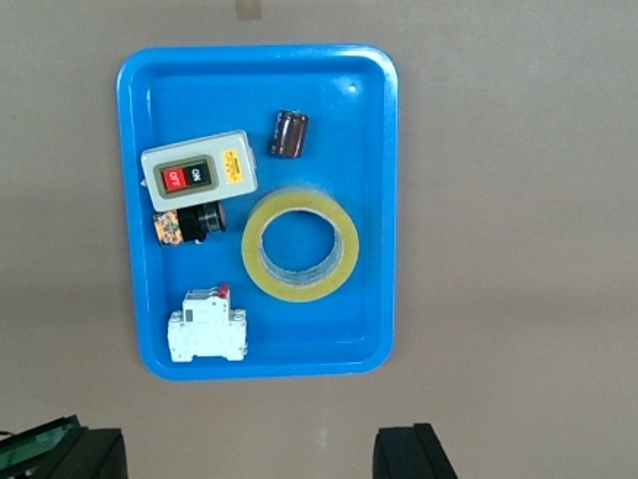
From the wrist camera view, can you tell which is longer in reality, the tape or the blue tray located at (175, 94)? The blue tray.
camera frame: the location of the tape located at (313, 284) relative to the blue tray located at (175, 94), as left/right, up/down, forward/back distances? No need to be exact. 13cm to the right; 19cm down; 0cm forward.
